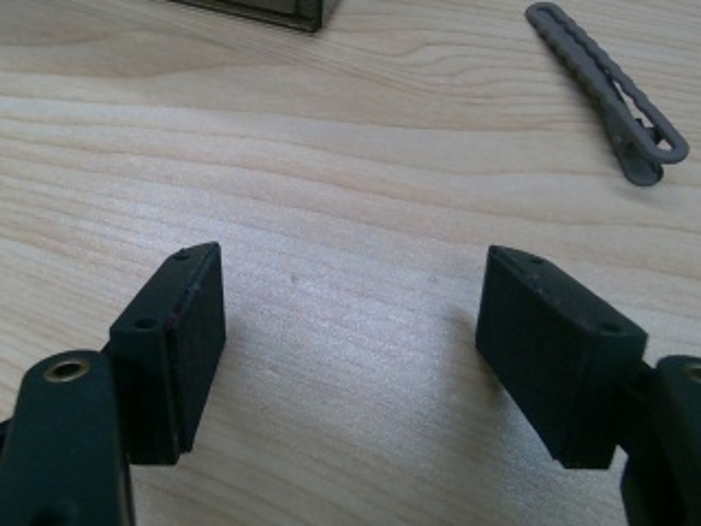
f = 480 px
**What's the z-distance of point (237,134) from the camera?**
134 millimetres or so.

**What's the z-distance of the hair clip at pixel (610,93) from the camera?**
140 millimetres or so.

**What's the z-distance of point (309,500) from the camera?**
91 millimetres or so.

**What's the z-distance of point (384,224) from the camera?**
123 millimetres or so.

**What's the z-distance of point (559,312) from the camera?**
73 millimetres or so.

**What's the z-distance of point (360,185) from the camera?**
129 millimetres or so.

